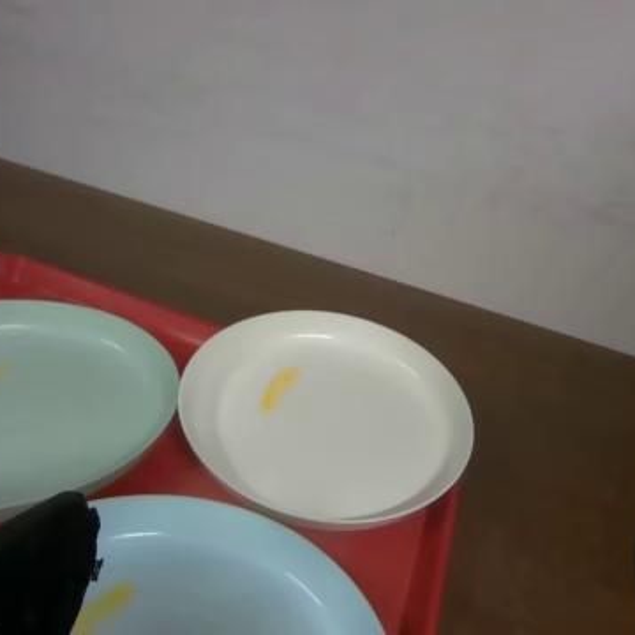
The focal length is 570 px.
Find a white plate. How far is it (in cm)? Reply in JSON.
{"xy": [325, 415], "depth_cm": 38.4}
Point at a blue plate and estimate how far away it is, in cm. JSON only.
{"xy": [228, 574], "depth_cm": 27.3}
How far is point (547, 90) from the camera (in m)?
0.541
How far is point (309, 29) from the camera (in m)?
0.559
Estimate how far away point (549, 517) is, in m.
0.367
